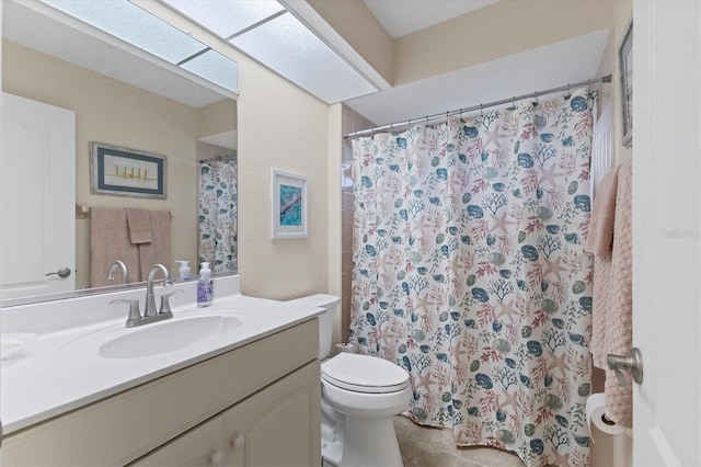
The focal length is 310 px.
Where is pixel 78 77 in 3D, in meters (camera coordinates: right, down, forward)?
(-0.91, -0.52, 1.05)

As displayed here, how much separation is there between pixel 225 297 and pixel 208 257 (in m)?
0.21

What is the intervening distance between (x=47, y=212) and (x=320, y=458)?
4.23 ft

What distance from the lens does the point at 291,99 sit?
1.89 metres

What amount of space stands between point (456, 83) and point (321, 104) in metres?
0.87

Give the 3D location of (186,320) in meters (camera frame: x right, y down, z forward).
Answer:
(-0.59, 0.31, 1.12)

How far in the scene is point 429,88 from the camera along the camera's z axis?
196cm

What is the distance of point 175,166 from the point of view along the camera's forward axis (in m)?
1.33

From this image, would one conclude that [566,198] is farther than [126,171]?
Yes

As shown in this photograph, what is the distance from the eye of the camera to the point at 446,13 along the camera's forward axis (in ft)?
5.76

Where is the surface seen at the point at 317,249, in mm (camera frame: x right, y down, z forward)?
(-226, 108, 2119)

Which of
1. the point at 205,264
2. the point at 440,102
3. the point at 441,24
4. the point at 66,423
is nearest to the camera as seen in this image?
the point at 66,423

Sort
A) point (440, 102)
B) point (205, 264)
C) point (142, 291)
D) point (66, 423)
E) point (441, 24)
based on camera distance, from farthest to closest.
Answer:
1. point (440, 102)
2. point (441, 24)
3. point (205, 264)
4. point (142, 291)
5. point (66, 423)

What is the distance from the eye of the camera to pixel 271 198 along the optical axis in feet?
5.68

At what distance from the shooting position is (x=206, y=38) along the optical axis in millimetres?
1426

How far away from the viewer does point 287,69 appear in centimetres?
173

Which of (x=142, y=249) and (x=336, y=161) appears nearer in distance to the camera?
(x=142, y=249)

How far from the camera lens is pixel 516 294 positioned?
163 centimetres

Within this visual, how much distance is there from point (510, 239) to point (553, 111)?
26.4 inches

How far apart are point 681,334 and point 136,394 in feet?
3.21

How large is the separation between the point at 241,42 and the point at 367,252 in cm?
138

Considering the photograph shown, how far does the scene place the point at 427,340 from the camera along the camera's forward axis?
6.26 ft

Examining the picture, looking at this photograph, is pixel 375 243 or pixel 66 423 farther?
pixel 375 243
